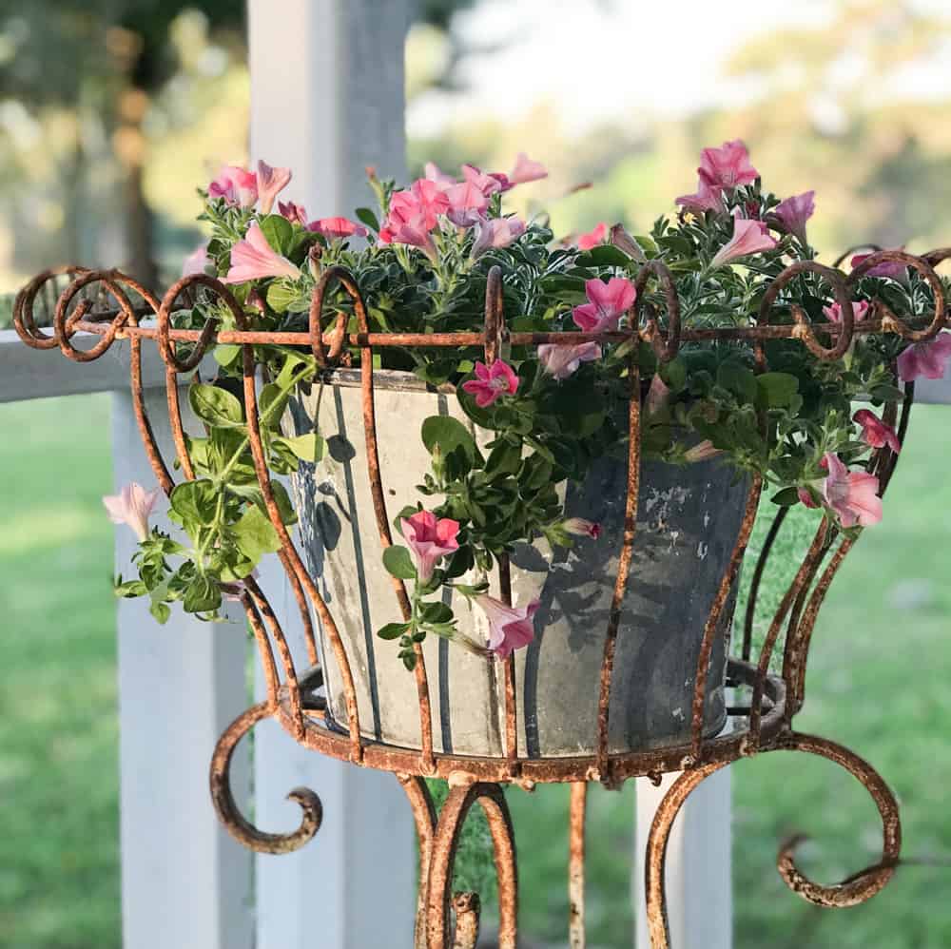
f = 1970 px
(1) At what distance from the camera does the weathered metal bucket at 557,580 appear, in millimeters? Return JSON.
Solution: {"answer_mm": 1137}
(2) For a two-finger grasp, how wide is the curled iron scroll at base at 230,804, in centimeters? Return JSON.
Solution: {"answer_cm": 6.3}
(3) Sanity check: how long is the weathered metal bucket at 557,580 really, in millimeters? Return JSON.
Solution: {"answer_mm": 267}
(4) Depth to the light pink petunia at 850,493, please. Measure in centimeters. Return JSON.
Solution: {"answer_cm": 112.4}
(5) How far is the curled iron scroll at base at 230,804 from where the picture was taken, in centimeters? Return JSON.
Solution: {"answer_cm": 138.2}
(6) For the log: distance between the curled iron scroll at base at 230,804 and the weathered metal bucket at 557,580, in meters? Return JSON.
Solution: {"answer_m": 0.370}
